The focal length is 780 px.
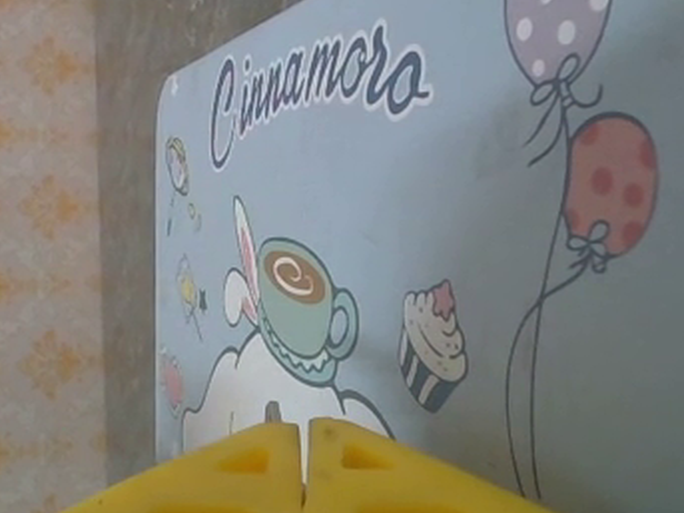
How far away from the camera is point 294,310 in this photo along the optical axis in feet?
0.440

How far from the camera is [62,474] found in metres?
0.692

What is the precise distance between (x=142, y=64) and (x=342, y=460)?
0.489 m

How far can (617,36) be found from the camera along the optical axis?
0.240ft

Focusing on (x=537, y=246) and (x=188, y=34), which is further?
(x=188, y=34)

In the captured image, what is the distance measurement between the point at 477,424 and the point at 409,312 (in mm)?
17

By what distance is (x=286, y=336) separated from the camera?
0.450 feet

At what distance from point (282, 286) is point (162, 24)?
393 millimetres

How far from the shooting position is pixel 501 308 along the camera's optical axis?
89mm

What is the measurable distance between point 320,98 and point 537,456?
0.065 meters

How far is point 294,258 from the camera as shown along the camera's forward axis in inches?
5.25

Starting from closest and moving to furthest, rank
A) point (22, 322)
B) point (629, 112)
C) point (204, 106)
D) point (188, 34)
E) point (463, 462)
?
point (629, 112) < point (463, 462) < point (204, 106) < point (188, 34) < point (22, 322)

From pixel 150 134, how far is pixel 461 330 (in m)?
0.448

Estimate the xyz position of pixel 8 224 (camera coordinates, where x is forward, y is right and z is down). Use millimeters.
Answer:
(699, -304, -29)

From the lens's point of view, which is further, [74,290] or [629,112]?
[74,290]

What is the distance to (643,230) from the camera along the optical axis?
7.2cm

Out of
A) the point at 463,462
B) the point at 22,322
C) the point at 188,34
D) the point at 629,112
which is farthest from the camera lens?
the point at 22,322

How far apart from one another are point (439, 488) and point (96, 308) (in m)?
0.691

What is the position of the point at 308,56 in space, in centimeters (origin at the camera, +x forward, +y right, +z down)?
(12.7, -0.6, -3.3)

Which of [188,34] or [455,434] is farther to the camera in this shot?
[188,34]

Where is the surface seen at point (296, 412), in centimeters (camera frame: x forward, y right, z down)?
(13.6, -0.8, 2.6)

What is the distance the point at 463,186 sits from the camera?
0.306 feet

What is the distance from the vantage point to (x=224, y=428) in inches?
6.50
